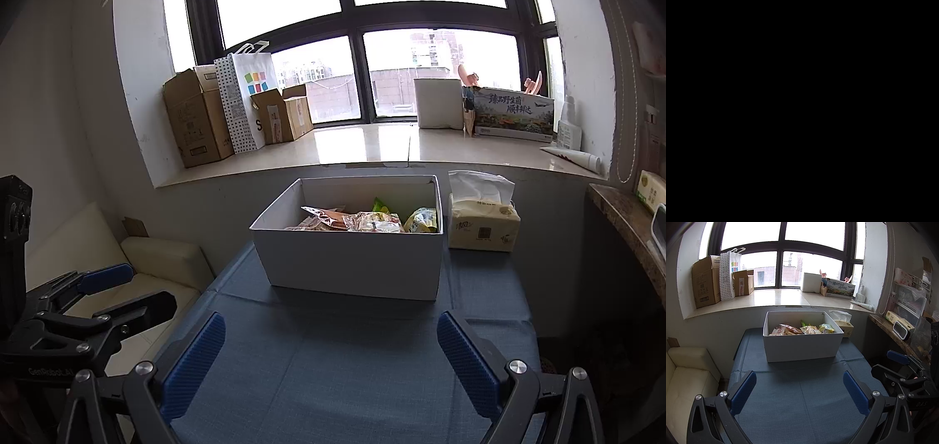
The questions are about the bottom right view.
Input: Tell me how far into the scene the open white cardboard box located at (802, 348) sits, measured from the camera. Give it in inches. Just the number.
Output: 14.5
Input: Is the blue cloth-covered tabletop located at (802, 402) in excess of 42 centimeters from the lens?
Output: no
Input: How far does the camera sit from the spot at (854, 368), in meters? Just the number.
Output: 0.381
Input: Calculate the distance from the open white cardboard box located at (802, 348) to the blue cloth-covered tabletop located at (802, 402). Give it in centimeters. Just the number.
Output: 18.1
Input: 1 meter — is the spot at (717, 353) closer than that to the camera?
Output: yes
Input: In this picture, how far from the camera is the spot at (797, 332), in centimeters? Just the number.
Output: 39.8
